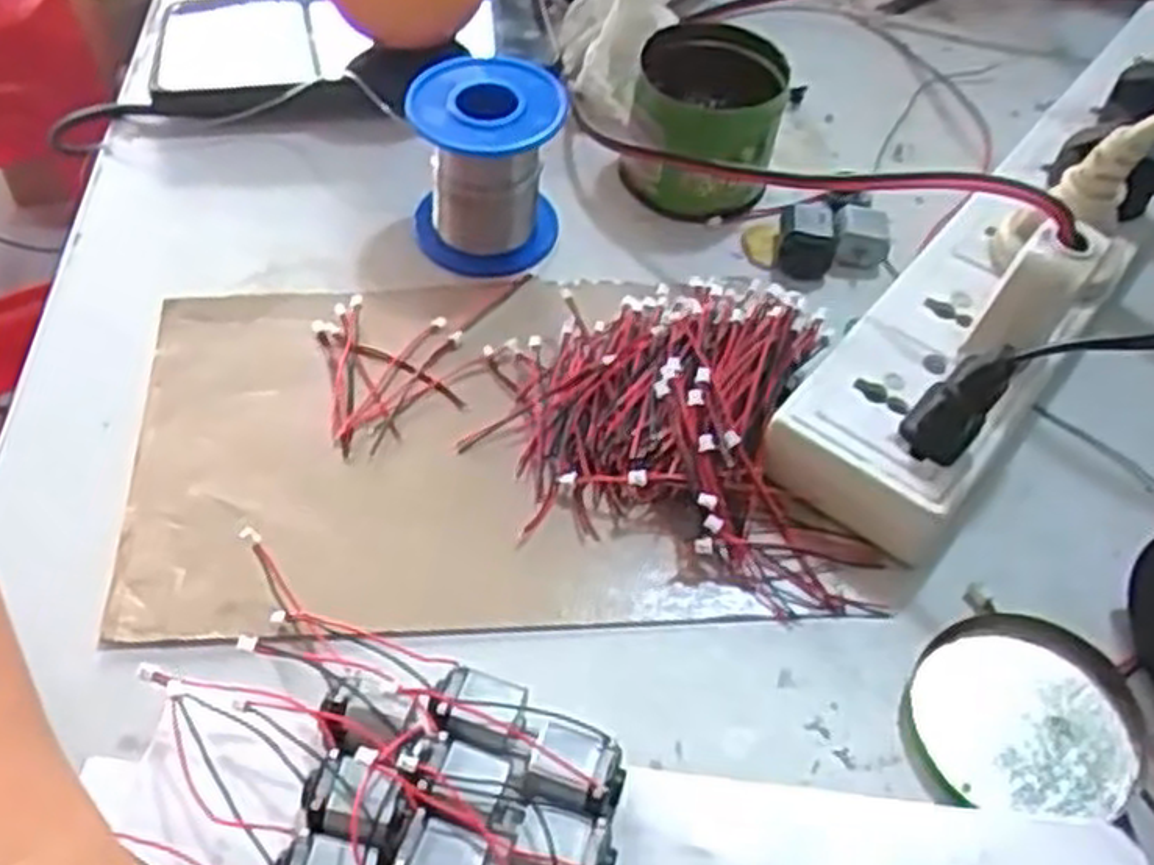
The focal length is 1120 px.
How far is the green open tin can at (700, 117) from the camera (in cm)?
43.2
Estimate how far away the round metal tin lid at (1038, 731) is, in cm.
29.5
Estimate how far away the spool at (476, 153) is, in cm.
40.4
